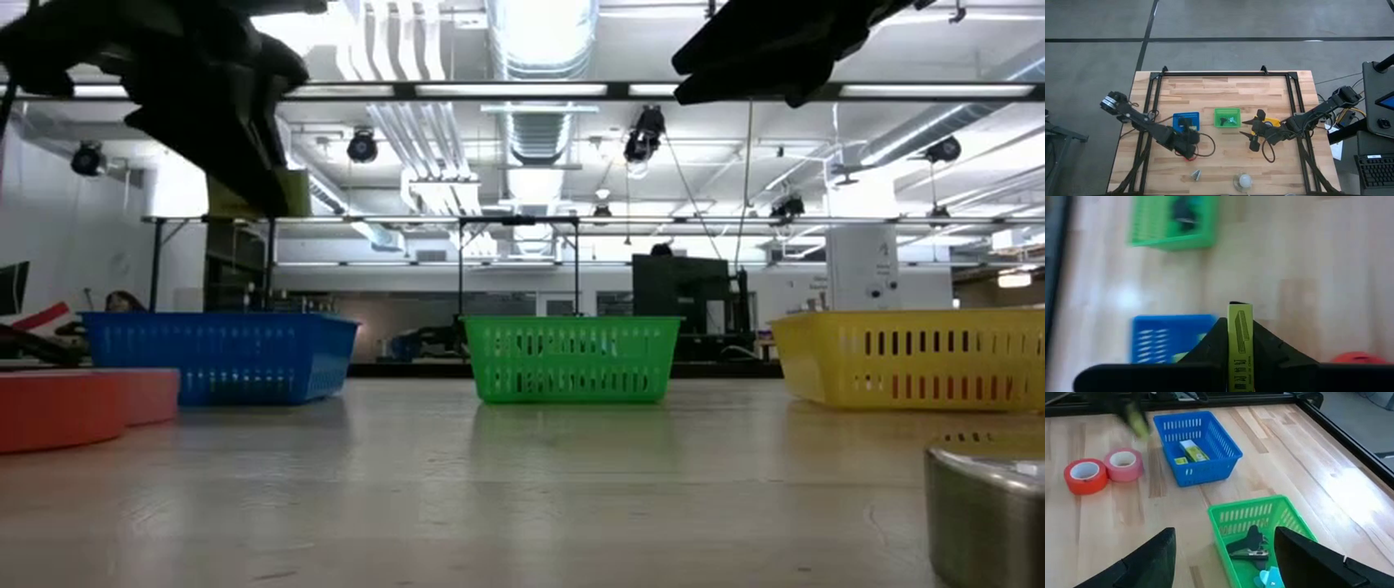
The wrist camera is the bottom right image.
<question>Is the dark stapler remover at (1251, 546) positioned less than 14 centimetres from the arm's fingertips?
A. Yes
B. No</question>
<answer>B.</answer>
